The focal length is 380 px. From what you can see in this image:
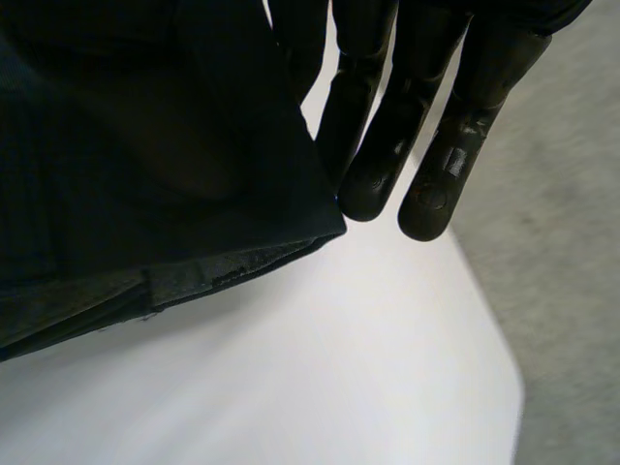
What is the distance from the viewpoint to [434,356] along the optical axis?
407 mm

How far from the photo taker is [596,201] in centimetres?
49.3

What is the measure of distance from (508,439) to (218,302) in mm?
460

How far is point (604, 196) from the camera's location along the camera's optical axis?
19.16 inches

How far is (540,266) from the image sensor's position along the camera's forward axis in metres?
0.550

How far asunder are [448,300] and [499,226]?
16.2 centimetres

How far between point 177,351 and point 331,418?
0.126m

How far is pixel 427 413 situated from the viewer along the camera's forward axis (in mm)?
359

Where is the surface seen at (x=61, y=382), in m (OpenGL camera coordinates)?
(-0.106, -0.066, -0.163)

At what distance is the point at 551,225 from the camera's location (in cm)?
52.9

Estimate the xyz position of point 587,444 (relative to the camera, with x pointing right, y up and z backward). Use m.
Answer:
(0.426, -0.326, -0.575)

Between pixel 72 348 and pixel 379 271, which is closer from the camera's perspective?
pixel 72 348

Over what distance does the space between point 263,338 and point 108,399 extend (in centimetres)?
9.7

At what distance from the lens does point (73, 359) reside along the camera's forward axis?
170 millimetres

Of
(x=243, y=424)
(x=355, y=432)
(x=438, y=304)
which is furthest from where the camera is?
(x=438, y=304)

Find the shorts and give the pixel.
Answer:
(146, 145)

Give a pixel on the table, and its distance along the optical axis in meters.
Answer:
(292, 388), 0.251 meters

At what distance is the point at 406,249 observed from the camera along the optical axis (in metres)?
0.455

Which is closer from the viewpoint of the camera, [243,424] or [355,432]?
[243,424]
